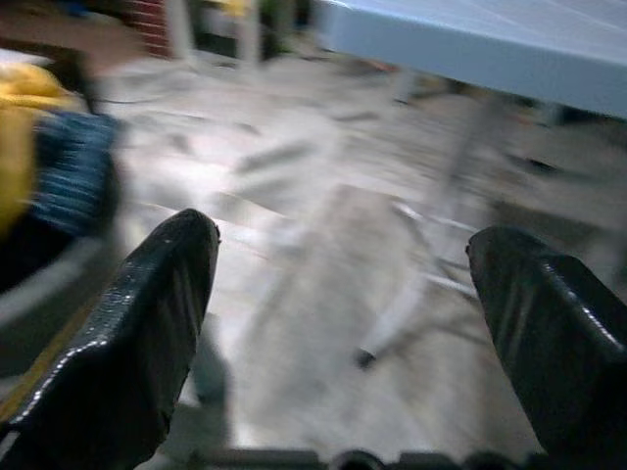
Point (322, 238) is how far from the camera? Roughly is fine.
Answer: 1068 millimetres
Point (78, 270) is how far from the camera? Roughly is fine.
Answer: 312 millimetres
Point (424, 344) is how far from the camera? Roughly is fine.
Answer: 873 millimetres
Point (383, 388) is how far from the camera? Roughly is fine.
Answer: 807 millimetres
Point (317, 260) is how far from the camera? Roughly is fine.
Answer: 1014 millimetres
